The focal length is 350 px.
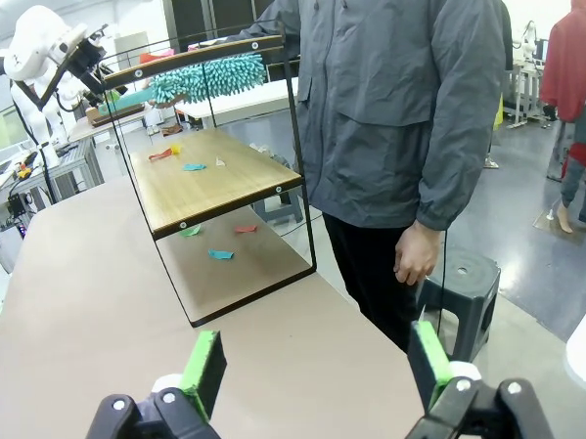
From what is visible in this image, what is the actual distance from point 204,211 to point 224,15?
738.3 cm

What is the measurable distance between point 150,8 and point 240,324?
6487mm

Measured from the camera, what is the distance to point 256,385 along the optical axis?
0.377 m

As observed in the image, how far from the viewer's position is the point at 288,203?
2447 millimetres

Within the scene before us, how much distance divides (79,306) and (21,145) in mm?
2657

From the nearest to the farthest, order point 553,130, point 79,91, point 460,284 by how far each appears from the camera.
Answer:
point 460,284
point 79,91
point 553,130

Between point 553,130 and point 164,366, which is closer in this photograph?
point 164,366

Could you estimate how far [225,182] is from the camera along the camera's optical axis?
481mm

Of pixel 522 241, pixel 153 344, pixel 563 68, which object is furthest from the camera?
pixel 522 241

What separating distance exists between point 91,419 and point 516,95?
459.7 cm

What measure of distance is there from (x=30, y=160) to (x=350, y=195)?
246.6 centimetres

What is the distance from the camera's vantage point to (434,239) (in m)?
0.547

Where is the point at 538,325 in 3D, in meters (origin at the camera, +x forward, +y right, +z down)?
(1.177, 1.031, 0.433)

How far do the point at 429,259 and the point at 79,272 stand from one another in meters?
0.673

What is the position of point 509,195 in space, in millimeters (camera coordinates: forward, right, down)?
(2094, 1476, -182)

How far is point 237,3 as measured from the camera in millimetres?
6404

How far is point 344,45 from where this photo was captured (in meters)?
0.539

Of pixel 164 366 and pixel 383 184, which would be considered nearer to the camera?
pixel 164 366

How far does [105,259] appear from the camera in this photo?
65.4cm

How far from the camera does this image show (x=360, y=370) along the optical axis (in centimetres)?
37.7

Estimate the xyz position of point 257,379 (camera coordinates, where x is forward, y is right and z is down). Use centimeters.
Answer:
(38.5, -4.2, 18.9)

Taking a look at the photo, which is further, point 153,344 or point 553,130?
point 553,130

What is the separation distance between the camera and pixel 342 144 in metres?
0.612
